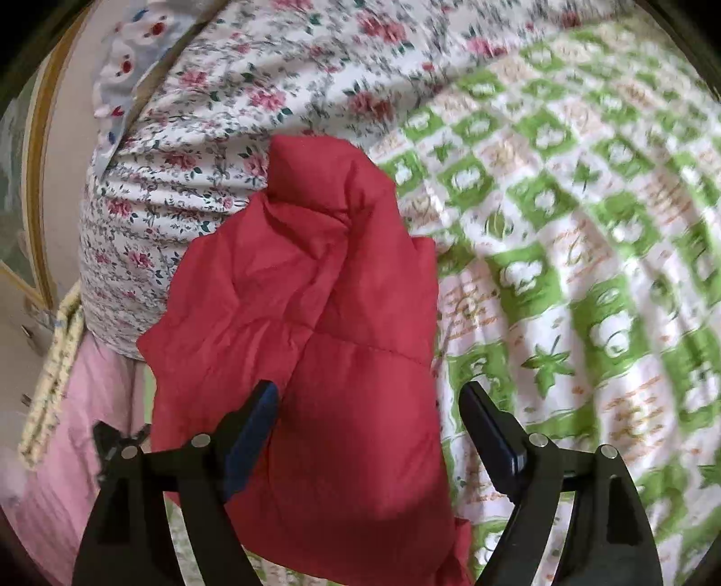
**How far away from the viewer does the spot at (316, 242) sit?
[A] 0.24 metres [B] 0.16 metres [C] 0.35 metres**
[B] 0.16 metres

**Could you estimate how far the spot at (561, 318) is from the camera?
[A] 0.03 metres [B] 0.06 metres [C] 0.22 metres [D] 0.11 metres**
[D] 0.11 metres

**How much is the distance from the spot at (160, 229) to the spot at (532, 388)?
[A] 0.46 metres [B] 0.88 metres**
[A] 0.46 metres

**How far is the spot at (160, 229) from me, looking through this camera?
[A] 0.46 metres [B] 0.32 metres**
[B] 0.32 metres

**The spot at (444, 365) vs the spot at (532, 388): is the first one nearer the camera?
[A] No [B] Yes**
[A] No

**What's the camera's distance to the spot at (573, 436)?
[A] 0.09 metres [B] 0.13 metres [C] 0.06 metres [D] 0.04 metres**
[A] 0.09 metres

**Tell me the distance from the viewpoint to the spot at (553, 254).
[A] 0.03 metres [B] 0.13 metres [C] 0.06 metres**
[B] 0.13 metres

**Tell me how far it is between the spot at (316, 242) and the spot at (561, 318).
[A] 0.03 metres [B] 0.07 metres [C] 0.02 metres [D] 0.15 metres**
[D] 0.15 metres

